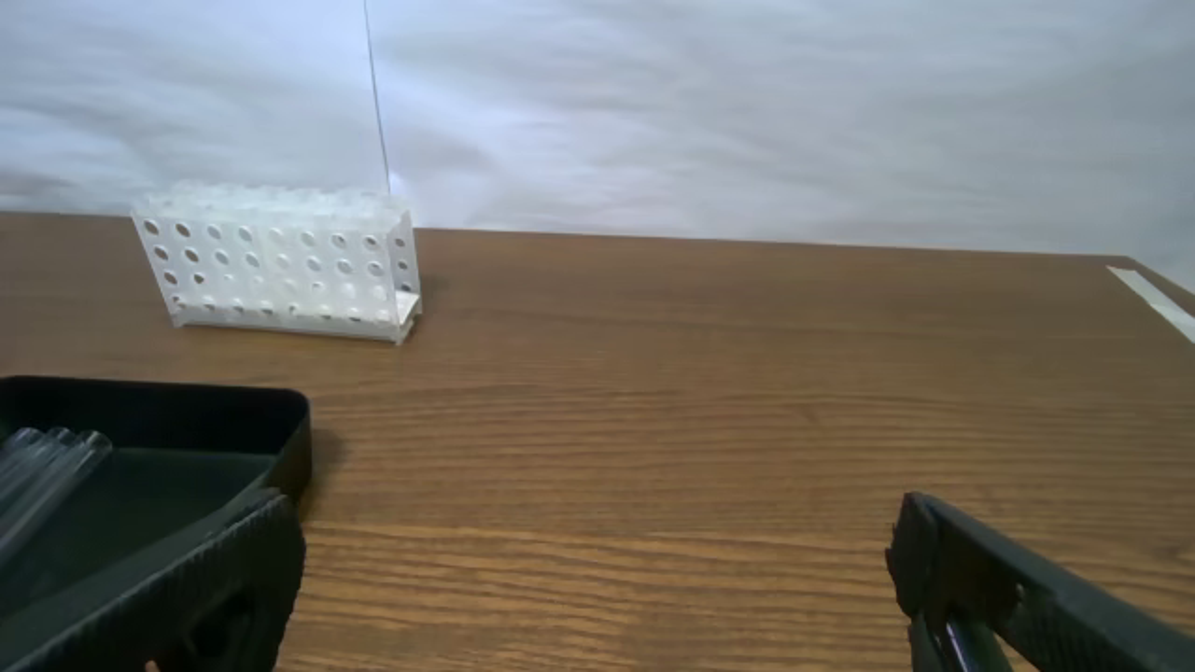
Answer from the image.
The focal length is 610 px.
Quick check: the white perforated plastic rack located at 275,258 wider than 6 centimetres? (yes/no)

Yes.

Guess the length of the white perforated plastic rack located at 275,258. Round it.

19 centimetres.

